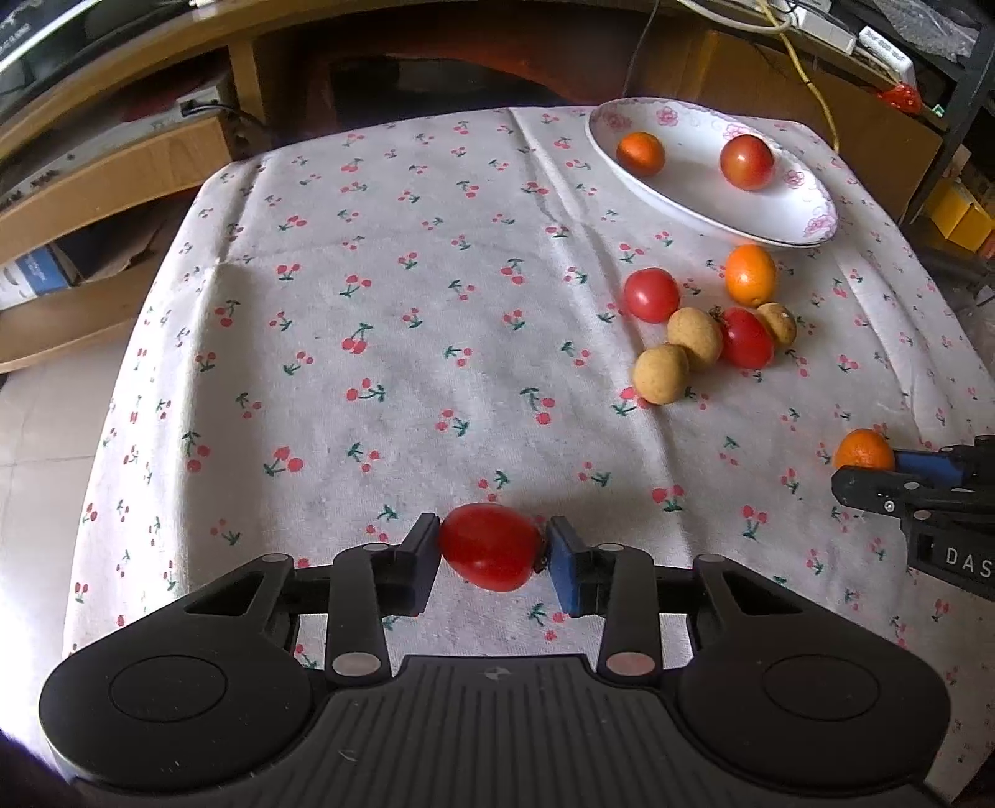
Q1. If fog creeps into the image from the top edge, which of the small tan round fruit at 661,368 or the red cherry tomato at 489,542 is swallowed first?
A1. the small tan round fruit

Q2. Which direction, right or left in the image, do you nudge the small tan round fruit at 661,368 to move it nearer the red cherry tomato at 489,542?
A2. left

